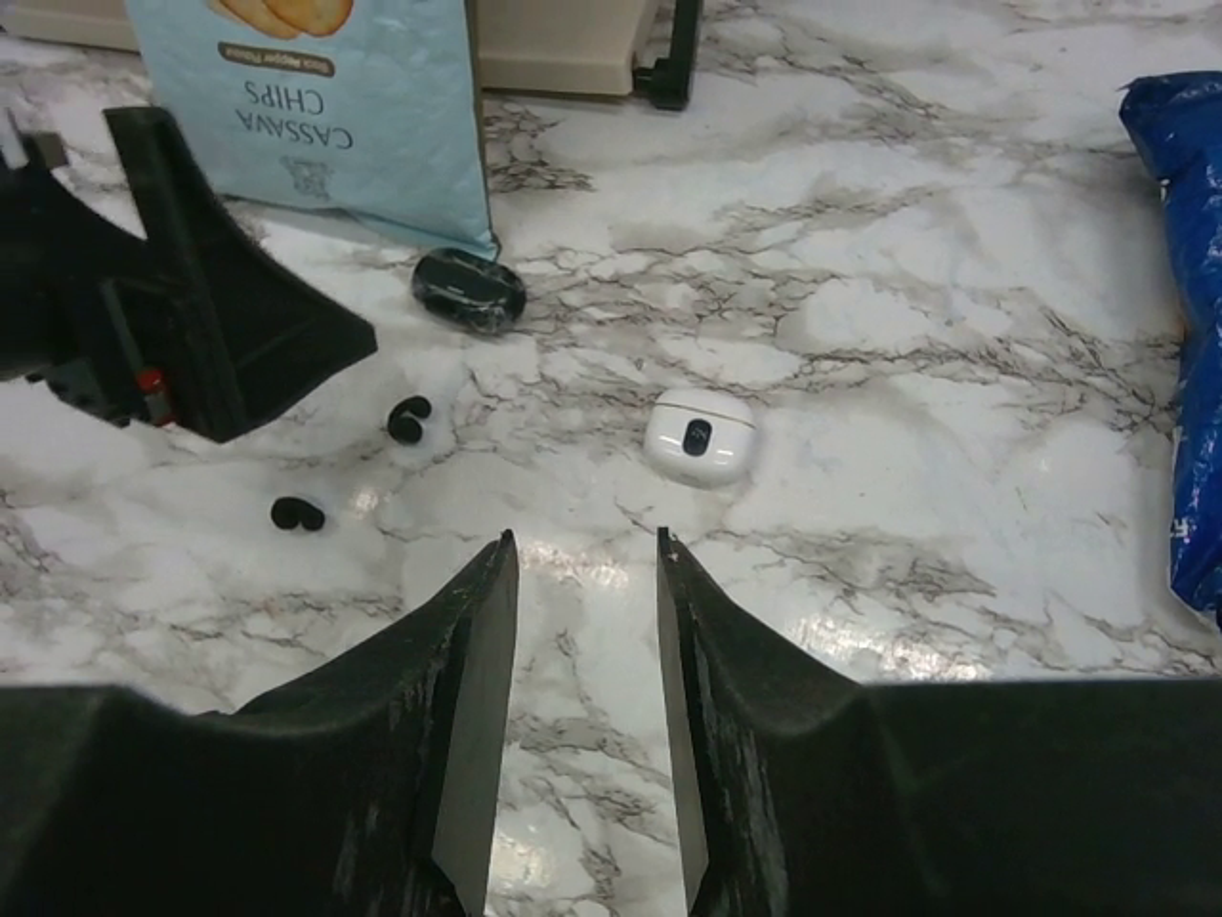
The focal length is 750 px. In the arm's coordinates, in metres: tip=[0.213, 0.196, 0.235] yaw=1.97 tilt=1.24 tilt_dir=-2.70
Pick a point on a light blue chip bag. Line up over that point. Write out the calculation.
Light blue chip bag: pixel (308, 104)
Spot straight below the gripper: (663, 668)
Offset right in the picture ≈ -0.163 m
Offset up in the picture ≈ 0.267 m
Picture right, in the arm's axes = (cos(yaw), sin(yaw)) = (cos(1.97), sin(1.97)) = (-0.389, 0.921)
Picture up, in the arm's axes = (-sin(yaw), cos(yaw)) = (-0.921, -0.389)
Move = offset right * picture right + offset up * picture up = -0.163 * (-0.389, 0.921) + 0.267 * (-0.921, -0.389) = (-0.182, -0.254) m
Goal = tip + move = (0.213, 0.196) + (-0.182, -0.254) = (0.031, -0.058) m
Length of the move = sqrt((-0.182)^2 + (-0.254)^2) = 0.312 m
Already lined up (within 0.02 m)? 0.312 >= 0.02, so no
